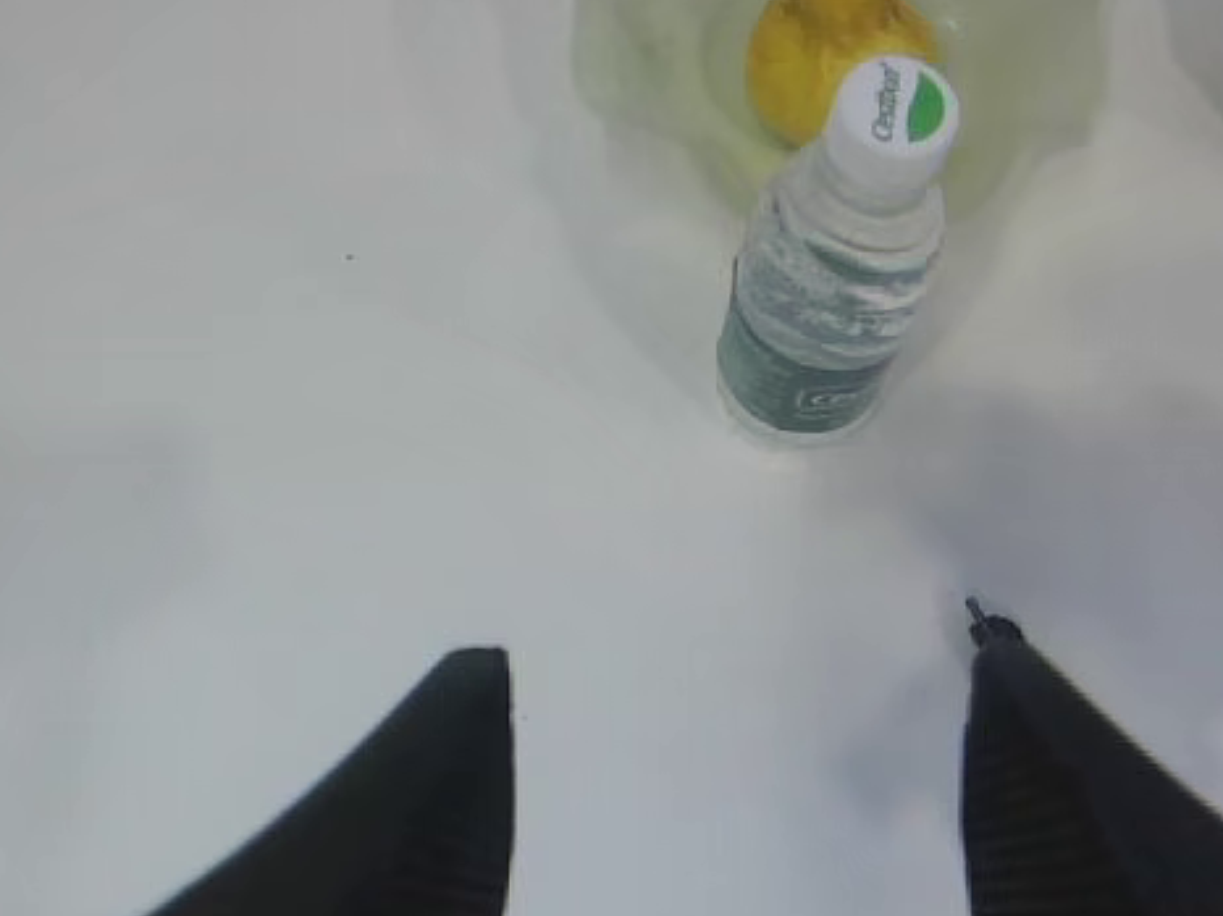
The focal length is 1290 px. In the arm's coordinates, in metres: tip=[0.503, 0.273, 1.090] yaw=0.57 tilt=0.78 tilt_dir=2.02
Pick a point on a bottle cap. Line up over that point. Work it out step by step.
Bottle cap: at (893, 119)
Where the gripper would land: (607, 894)
Offset right in the picture ≈ 0.056 m
Offset up in the picture ≈ 0.172 m
Picture right, in the arm's axes = (cos(yaw), sin(yaw)) = (cos(0.57), sin(0.57)) = (0.842, 0.540)
Picture up, in the arm's axes = (-sin(yaw), cos(yaw)) = (-0.540, 0.842)
Move = offset right × picture right + offset up × picture up = 0.056 × (0.842, 0.540) + 0.172 × (-0.540, 0.842) = (-0.046, 0.175) m
Target = tip + move = (0.503, 0.273) + (-0.046, 0.175) = (0.457, 0.448) m
Length of the move = √((-0.046)² + 0.175²) = 0.181 m
Lined up before the move (within 0.02 m)? 0.181 ≥ 0.02, so no
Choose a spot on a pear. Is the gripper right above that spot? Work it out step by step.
Pear: at (841, 14)
Where the gripper would land: (607, 894)
Offset right in the picture ≈ 0.067 m
Offset up in the picture ≈ 0.291 m
Picture right, in the arm's axes = (cos(yaw), sin(yaw)) = (cos(0.57), sin(0.57)) = (0.842, 0.540)
Picture up, in the arm's axes = (-sin(yaw), cos(yaw)) = (-0.540, 0.842)
Move = offset right × picture right + offset up × picture up = 0.067 × (0.842, 0.540) + 0.291 × (-0.540, 0.842) = (-0.101, 0.281) m
Target = tip + move = (0.503, 0.273) + (-0.101, 0.281) = (0.402, 0.554) m
Length of the move = √((-0.101)² + 0.281²) = 0.299 m
Lined up (within 0.02 m)? 0.299 ≥ 0.02, so no
